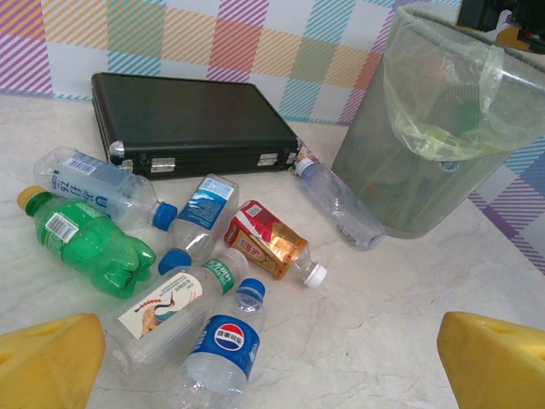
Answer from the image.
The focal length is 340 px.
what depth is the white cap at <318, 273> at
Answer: 40.1cm
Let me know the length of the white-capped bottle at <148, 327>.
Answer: 15.8cm
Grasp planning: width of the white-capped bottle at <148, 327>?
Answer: 6.0cm
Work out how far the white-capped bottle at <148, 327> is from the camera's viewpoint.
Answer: 27.4cm
